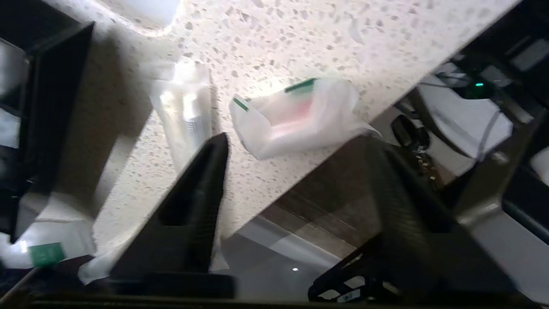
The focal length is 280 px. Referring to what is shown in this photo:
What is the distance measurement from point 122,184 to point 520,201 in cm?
33.5

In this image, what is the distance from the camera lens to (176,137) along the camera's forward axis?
0.194 metres

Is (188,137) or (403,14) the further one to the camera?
(188,137)

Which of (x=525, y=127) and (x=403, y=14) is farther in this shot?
(x=525, y=127)

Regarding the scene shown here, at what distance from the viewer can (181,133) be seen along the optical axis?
0.624 feet

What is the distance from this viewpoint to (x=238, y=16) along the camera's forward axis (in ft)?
0.484

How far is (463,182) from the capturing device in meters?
0.264

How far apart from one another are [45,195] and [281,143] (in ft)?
0.773

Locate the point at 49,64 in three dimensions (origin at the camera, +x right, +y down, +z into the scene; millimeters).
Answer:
(-107, -45, 132)

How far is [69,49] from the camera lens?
141 mm

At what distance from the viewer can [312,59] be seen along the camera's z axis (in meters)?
0.158

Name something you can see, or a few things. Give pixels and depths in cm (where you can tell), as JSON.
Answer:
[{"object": "green square label", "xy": [43, 253], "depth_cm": 28.9}, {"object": "clear-wrapped stick", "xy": [184, 111]}]

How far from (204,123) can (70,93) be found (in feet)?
0.283

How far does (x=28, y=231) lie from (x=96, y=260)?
0.256 feet

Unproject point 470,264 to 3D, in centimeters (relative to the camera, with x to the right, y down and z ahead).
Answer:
(4.7, 2.5, 6.7)

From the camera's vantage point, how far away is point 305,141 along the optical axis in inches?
5.85

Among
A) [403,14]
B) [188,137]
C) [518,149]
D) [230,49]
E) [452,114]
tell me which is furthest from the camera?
[452,114]

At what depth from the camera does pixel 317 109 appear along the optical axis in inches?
5.70
